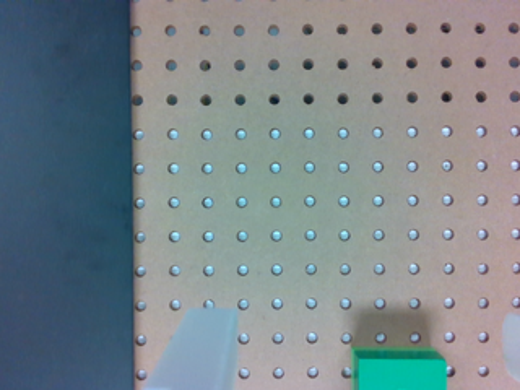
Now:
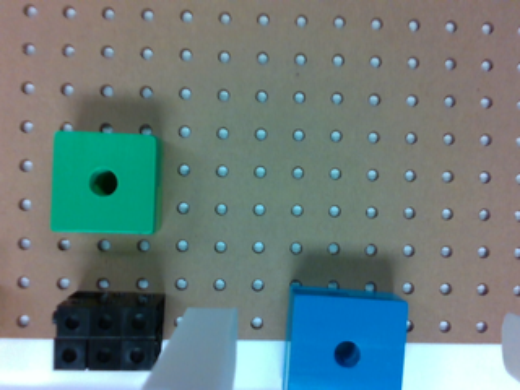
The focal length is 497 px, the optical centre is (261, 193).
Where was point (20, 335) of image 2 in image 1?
out of view
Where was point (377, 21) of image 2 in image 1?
out of view
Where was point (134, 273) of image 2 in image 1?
out of view
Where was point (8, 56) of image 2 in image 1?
[294, 276]
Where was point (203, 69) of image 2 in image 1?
[464, 281]
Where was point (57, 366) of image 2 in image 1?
out of view
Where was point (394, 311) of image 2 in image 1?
out of view
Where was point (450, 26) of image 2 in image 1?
out of view
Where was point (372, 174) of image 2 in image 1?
out of view
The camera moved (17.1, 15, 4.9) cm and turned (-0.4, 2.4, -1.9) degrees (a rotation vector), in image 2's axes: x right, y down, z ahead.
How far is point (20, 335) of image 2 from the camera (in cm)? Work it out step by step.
Match in image 1: out of view, so can't triangulate
Depth by eye ≈ 32.7 cm
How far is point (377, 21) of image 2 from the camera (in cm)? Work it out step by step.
Match in image 1: out of view, so can't triangulate
Depth by eye ≈ 33.9 cm
